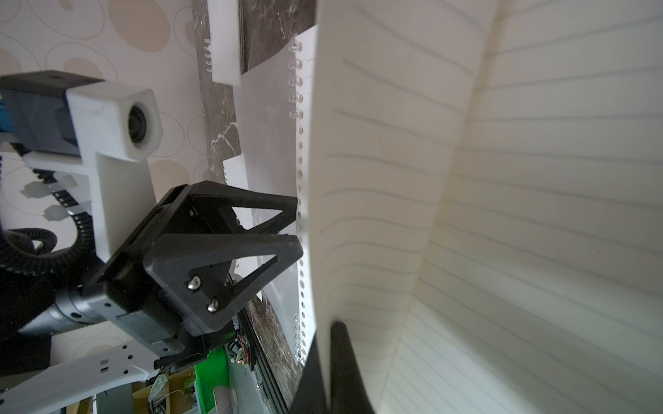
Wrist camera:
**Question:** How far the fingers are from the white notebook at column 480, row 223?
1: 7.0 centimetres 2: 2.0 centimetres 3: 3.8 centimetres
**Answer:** 1

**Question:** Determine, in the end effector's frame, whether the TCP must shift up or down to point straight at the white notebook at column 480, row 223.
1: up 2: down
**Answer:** 1

